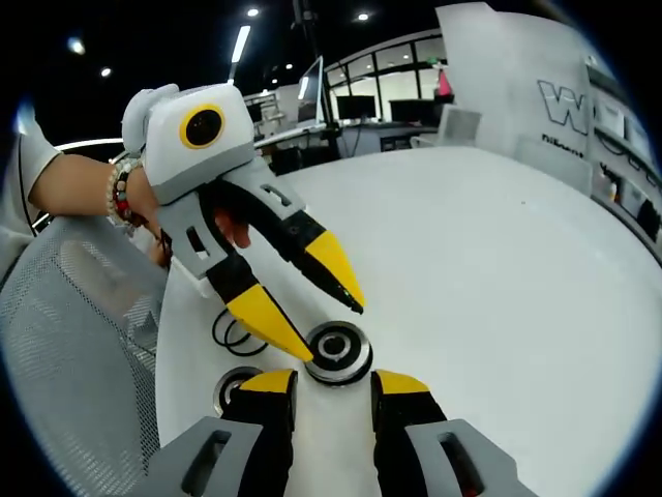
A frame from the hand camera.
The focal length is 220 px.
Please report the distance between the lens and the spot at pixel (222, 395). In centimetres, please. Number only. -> 10.1
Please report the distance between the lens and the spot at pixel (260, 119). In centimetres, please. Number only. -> 275.5
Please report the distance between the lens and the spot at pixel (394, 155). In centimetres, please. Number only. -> 60.8
